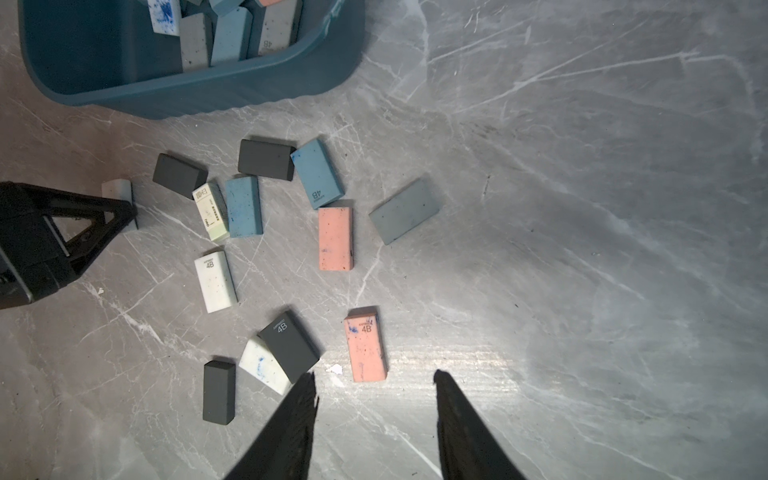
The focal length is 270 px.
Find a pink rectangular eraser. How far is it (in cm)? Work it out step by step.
Pixel: (365, 345)
Opposite edges: (349, 348), (382, 342)
Size in the image = sqrt((382 - 349)**2 + (348 - 342)**2) = 34 px
Actual size ~ 2.6 cm
Depth = focal length * actual size / size in the image = 270 * 2.6 / 34 = 20.6 cm
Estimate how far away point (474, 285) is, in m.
0.189
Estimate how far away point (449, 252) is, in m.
0.193
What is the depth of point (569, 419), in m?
0.178
